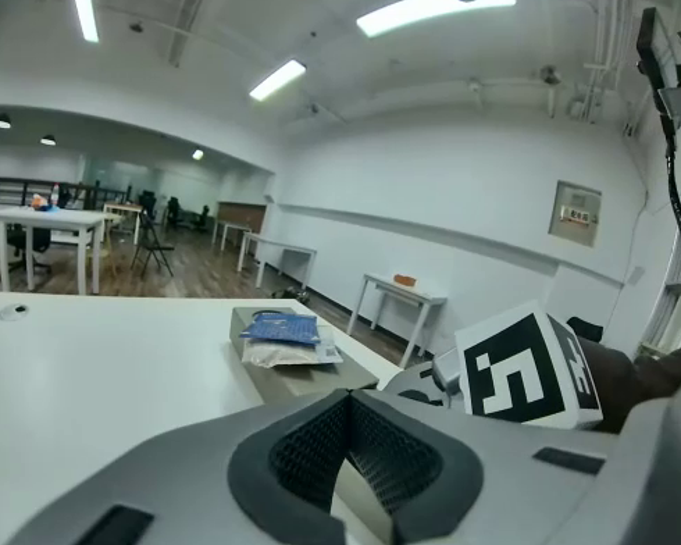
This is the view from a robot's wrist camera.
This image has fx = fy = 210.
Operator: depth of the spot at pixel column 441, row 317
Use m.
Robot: Looks like 2.17 m.
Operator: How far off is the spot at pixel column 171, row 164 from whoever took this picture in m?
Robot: Estimated at 4.71 m.
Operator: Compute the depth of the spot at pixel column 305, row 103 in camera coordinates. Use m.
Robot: The camera is 3.24 m from the spot at pixel column 305, row 103.
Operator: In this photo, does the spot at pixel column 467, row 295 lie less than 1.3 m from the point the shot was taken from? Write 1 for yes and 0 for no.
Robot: 0
